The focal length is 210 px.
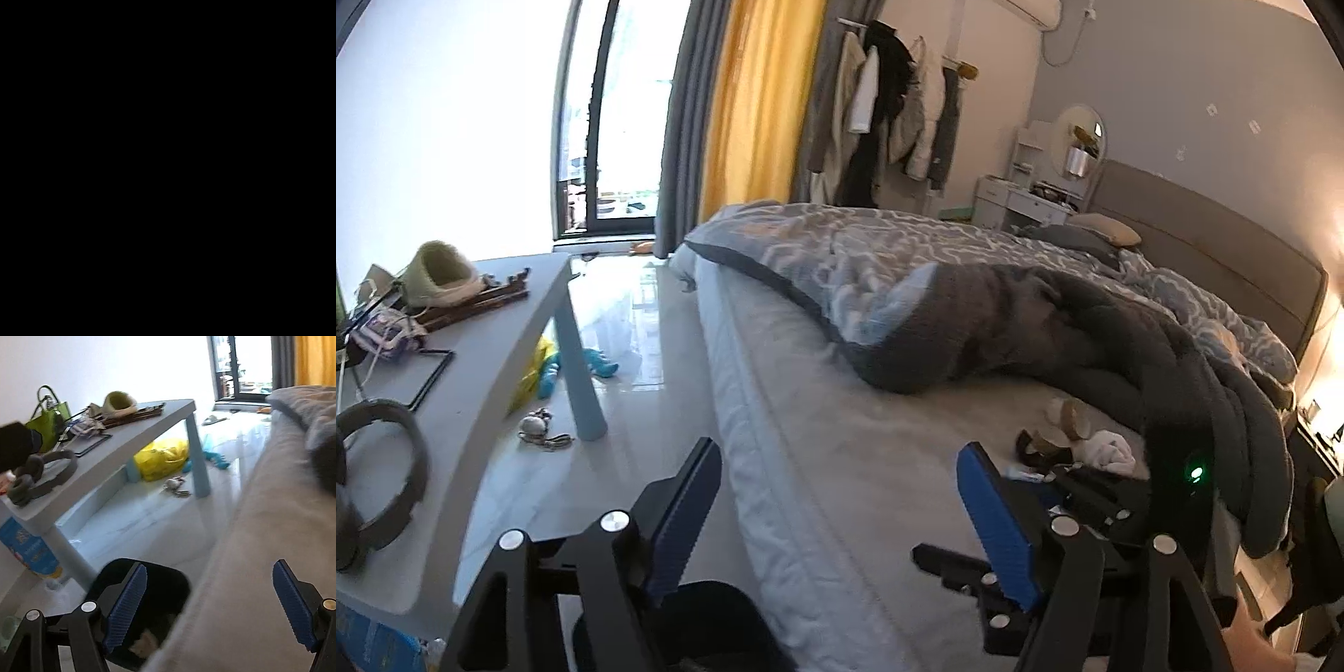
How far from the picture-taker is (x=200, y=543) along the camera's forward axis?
2.601 ft

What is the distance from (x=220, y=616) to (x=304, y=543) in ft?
0.396

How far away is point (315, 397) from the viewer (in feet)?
1.549

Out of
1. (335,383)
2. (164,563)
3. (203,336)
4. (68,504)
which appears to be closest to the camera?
(68,504)

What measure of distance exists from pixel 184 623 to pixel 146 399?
138.9 centimetres

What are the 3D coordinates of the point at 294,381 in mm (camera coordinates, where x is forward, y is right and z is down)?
(1282, 970, -1028)

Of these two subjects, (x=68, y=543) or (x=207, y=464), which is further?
(x=207, y=464)

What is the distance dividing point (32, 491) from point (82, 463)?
14.7 centimetres

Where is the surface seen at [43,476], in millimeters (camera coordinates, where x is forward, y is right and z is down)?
(516, -352, -77)

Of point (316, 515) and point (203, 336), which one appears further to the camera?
point (203, 336)

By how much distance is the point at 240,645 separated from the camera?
0.135 meters

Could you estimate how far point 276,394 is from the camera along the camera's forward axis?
23.82 inches

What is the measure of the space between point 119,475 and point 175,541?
0.595 metres

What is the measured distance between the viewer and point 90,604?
76 mm

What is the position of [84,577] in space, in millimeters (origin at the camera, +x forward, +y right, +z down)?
(498, -226, 185)

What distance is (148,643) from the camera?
1.674ft

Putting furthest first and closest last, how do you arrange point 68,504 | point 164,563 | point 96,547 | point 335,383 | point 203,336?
point 203,336
point 335,383
point 96,547
point 164,563
point 68,504

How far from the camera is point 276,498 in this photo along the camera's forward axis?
261 millimetres

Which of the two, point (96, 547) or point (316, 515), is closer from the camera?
point (316, 515)

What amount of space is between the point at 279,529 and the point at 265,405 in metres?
2.040

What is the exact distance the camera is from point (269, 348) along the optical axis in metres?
1.225

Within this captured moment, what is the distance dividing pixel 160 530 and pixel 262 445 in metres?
0.897

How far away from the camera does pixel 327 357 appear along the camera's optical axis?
98.0 cm
